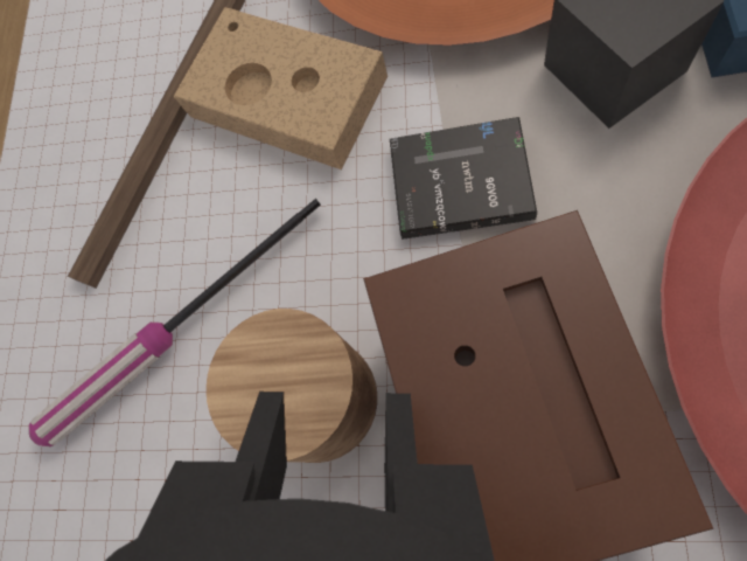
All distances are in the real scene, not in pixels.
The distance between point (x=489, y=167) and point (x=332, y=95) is 7.5 cm.
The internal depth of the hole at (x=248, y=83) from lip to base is 0.7 cm.
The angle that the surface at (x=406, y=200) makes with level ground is 0°.
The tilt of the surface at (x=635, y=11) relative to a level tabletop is 0°.
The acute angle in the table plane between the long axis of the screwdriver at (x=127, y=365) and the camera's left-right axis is 40°.
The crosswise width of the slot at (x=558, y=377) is 1.2 cm.
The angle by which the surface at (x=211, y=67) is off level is 0°.
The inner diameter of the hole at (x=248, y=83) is 2.2 cm.
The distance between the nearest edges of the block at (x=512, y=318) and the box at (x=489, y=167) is 2.4 cm.
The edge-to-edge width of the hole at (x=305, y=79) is 1.3 cm.
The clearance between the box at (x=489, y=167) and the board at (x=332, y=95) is 1.7 cm.
